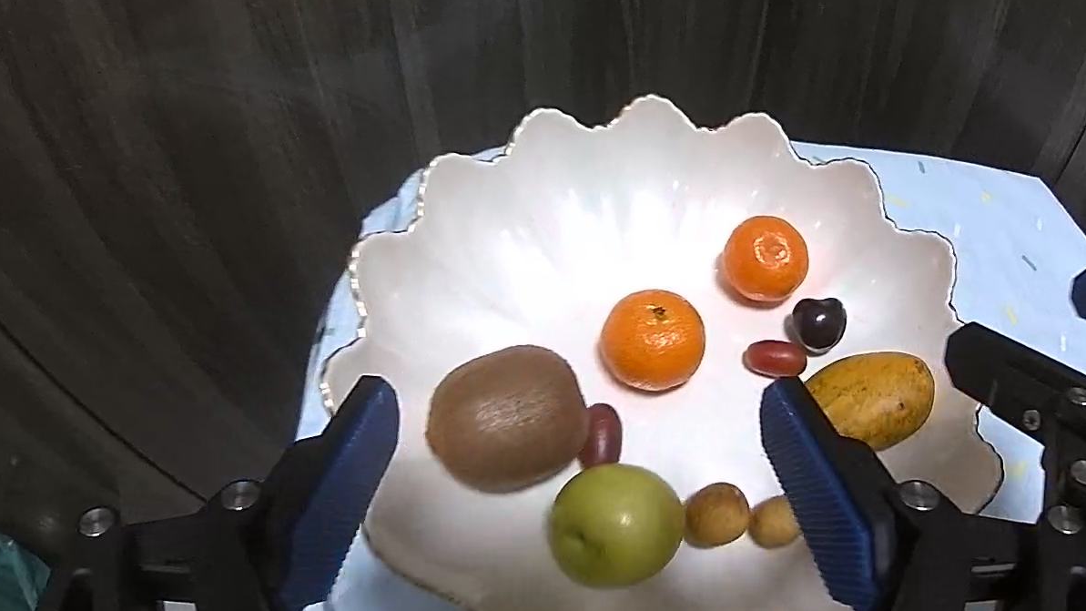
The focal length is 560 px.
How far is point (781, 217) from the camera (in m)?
0.301
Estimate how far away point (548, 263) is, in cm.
29.8
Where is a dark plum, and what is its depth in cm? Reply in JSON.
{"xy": [819, 324], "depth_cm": 25.9}
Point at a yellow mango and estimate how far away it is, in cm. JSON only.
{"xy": [873, 396], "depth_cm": 20.7}
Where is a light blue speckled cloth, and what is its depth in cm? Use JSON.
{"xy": [1031, 236], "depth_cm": 33.3}
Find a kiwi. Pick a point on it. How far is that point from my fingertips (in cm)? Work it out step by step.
Where the fingertips would meet: pixel (578, 382), depth: about 13.1 cm
Kiwi: pixel (506, 418), depth: about 19.4 cm
Forward = object depth - fingertip depth = 19.4 - 13.1 = 6.3 cm
Right of the fingertips: about -2.6 cm
Down from the fingertips: about 3.1 cm
Total distance = sqrt(forward^2 + right^2 + down^2) = sqrt(6.3^2 + (-2.6)^2 + 3.1^2) = 7.5 cm
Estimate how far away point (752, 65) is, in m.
0.663
